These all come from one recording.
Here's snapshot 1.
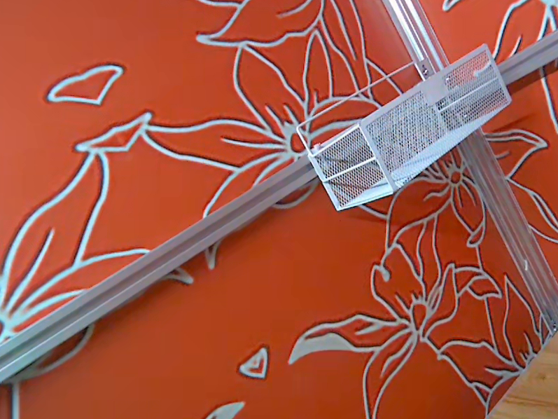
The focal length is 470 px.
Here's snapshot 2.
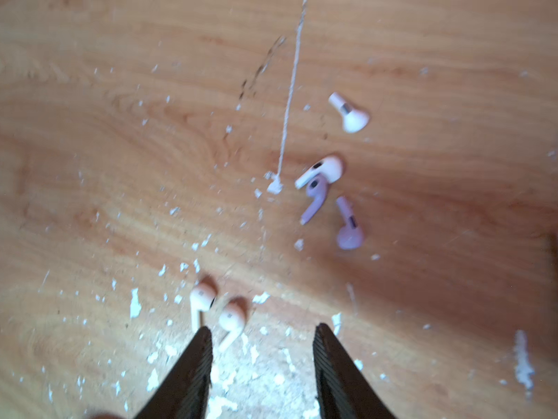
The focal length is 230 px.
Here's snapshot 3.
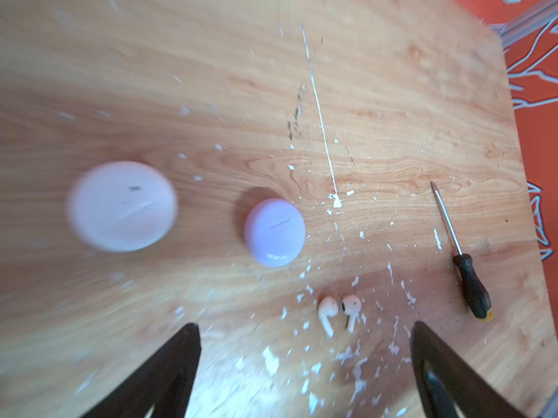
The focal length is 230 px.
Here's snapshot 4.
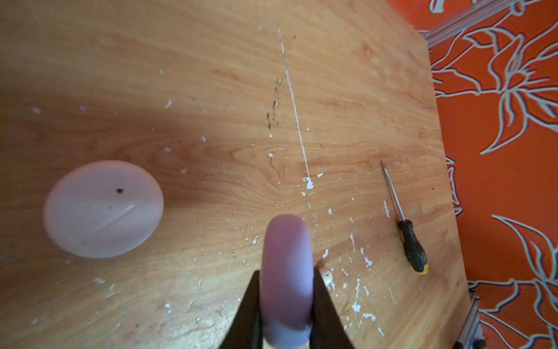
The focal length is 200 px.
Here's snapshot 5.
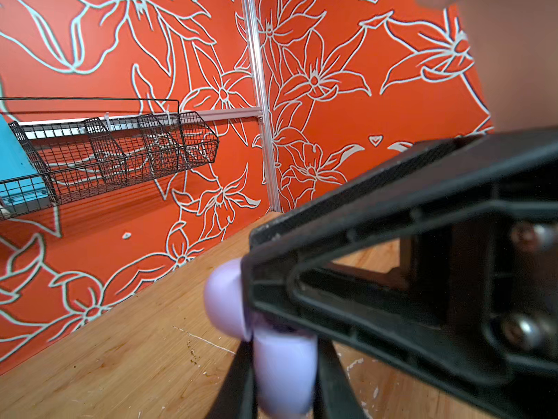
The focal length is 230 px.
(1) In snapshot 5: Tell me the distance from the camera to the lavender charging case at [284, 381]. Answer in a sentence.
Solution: The camera depth at the lavender charging case at [284, 381] is 0.067 meters.
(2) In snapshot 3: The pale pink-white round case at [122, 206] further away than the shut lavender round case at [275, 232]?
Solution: Nope
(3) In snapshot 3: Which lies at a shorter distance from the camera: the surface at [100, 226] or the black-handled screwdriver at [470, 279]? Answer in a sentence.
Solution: The surface at [100, 226] and the black-handled screwdriver at [470, 279] differ in depth, and the closer of them is the surface at [100, 226].
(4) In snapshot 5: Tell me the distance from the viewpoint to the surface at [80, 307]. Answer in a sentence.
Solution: In camera coordinates, the surface at [80, 307] has a depth of 0.554 meters.
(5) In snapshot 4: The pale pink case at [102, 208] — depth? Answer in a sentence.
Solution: The pale pink case at [102, 208] appears at a camera distance of 0.102 meters.
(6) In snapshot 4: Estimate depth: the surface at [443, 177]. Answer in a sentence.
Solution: The distance between the camera and the surface at [443, 177] comes out to 0.518 meters.
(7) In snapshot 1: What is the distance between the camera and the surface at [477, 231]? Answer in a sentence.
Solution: In camera coordinates, the surface at [477, 231] has a depth of 0.767 meters.
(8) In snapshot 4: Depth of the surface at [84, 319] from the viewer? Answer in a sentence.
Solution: The z-distance from the camera to the surface at [84, 319] is 0.108 meters.
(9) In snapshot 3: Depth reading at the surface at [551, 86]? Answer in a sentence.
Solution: The distance between the camera and the surface at [551, 86] comes out to 0.468 meters.
